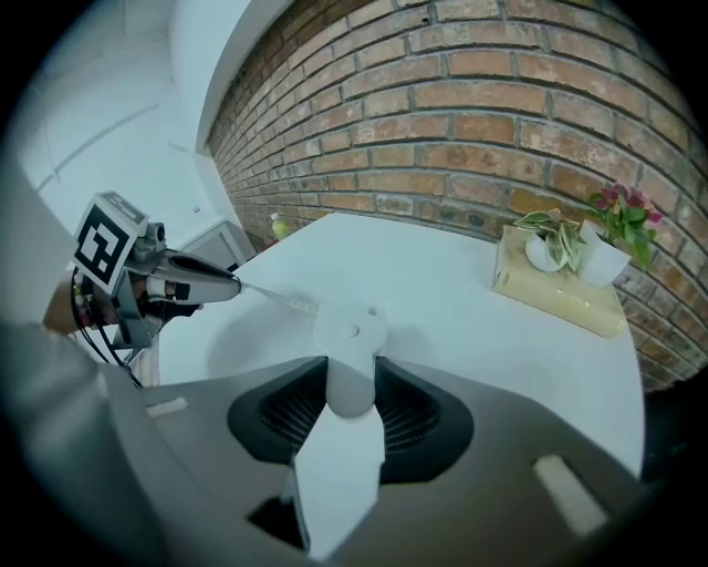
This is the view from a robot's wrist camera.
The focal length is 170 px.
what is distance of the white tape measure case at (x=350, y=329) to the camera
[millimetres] 118
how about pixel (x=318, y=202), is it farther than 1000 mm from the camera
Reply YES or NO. NO
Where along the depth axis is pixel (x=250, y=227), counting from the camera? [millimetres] 1377
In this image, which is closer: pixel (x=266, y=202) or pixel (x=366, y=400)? pixel (x=366, y=400)
